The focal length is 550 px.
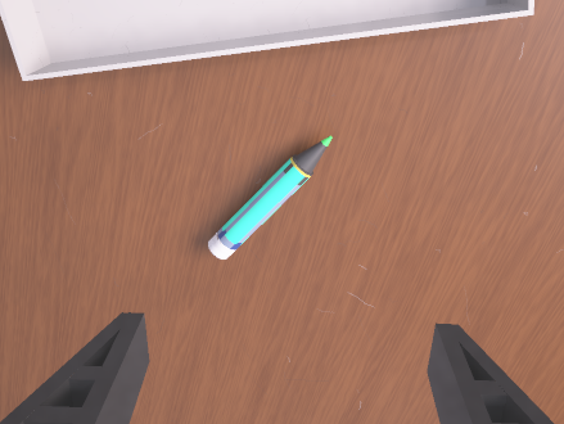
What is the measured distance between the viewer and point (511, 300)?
36.5 cm

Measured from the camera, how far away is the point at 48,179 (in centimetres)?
33.9

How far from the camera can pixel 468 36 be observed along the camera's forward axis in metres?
0.29

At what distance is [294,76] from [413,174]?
0.300 ft

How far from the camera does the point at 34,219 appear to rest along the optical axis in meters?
0.35

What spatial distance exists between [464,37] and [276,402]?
0.28 meters

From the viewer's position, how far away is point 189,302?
0.38 metres

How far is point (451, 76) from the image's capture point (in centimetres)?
30.0

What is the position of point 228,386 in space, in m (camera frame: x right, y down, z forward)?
(-0.039, 0.127, 0.409)

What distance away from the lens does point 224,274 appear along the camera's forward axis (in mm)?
365

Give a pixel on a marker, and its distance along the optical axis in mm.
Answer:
(266, 201), 322 mm

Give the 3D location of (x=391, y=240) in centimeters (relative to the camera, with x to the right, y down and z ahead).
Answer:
(6.9, 1.8, 34.8)

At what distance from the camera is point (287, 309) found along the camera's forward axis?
0.38 metres

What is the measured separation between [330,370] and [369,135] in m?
0.18
